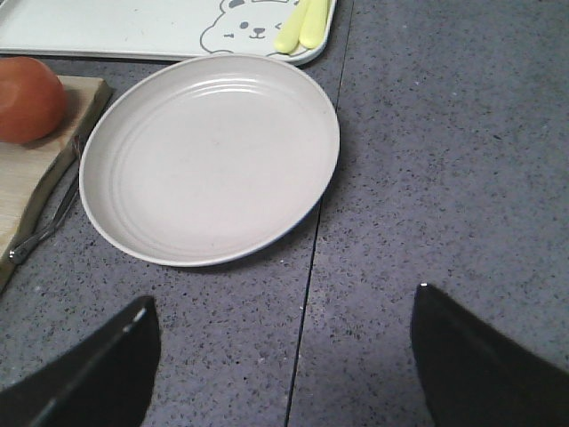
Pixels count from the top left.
The real-world distance between pixel x=258, y=253 and pixel x=419, y=134 is approximately 15.1 cm.
Between pixel x=65, y=110 and pixel x=541, y=266, the distance is 37.7 cm.
The z-distance from the camera to pixel x=65, y=110 is 37.3 cm.
